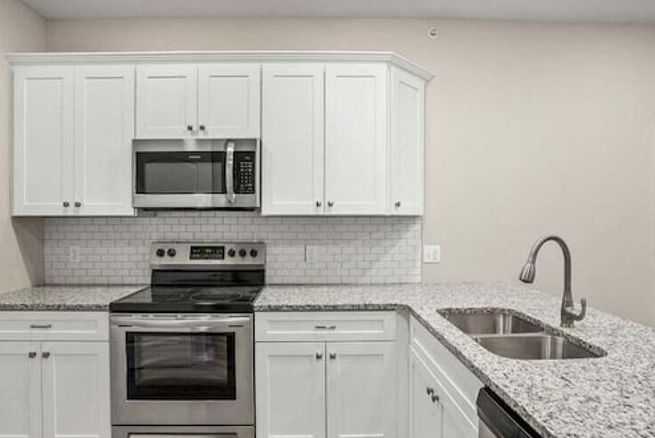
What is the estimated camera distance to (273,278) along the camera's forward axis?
3.31 meters

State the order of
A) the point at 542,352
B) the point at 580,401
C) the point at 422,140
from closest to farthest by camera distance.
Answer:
the point at 580,401 → the point at 542,352 → the point at 422,140

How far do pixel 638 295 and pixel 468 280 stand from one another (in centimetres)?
121

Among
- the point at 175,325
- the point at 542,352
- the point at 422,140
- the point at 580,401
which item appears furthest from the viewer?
the point at 422,140

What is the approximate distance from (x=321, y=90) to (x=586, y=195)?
6.61 feet

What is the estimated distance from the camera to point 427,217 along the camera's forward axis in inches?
133

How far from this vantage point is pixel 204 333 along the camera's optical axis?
263 cm

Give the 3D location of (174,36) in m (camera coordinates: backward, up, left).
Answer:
(-3.30, 1.25, 1.05)

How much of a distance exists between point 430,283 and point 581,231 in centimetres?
114

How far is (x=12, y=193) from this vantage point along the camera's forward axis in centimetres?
297

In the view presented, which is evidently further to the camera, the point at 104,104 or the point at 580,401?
the point at 104,104

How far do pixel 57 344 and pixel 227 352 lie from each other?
927 millimetres

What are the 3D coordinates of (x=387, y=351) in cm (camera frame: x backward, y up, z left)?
(-271, -73, -34)

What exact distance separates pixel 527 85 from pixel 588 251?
124cm

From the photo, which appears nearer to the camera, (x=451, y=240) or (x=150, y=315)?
(x=150, y=315)

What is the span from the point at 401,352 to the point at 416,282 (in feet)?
2.51

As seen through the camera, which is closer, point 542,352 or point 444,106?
point 542,352

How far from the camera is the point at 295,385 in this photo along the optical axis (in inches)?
106

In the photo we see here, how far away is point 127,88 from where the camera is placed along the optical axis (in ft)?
9.75

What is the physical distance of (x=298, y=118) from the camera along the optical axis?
3.00 metres

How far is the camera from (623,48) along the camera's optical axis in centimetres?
343

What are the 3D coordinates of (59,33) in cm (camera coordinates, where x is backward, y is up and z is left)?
(-330, 127, 185)

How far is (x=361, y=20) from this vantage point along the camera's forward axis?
3.33 m
